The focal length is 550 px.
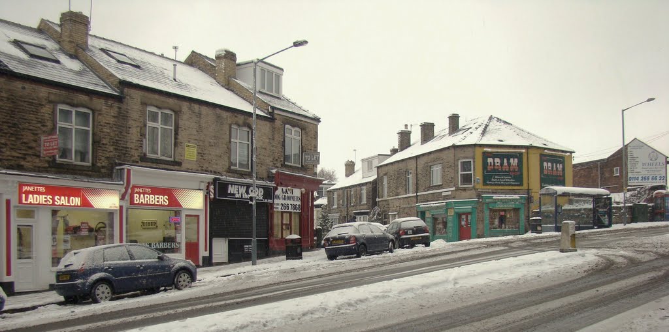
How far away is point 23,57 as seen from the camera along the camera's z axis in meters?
19.2

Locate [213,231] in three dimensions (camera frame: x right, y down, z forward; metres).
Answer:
(-5.42, 2.95, 24.45)

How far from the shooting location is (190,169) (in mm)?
23516

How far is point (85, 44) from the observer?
22969 millimetres

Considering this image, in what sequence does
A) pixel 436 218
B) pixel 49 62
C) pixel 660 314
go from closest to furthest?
1. pixel 660 314
2. pixel 49 62
3. pixel 436 218

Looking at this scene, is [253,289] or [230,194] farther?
[230,194]

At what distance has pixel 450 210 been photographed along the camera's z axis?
4125cm

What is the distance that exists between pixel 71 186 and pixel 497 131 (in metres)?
32.4

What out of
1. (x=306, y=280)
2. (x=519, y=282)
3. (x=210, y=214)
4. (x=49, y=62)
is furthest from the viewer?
(x=210, y=214)

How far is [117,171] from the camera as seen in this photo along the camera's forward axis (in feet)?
67.1

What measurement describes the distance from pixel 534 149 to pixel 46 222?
110 feet

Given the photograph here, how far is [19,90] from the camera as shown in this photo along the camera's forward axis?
17750 millimetres

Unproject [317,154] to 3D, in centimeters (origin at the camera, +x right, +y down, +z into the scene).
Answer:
(-89, -63, 2925)

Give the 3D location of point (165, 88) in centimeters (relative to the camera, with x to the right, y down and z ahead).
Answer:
(-710, -327, 2297)

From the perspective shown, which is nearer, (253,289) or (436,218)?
(253,289)

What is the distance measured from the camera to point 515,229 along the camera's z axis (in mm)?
39688

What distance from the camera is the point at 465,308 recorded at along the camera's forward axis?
10547mm

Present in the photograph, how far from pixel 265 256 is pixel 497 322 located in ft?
63.2

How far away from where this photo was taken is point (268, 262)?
2445 cm

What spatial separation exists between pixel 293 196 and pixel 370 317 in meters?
19.4

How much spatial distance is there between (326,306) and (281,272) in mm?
9475

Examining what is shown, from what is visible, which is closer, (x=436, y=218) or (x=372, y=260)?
(x=372, y=260)

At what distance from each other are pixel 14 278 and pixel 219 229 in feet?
30.1
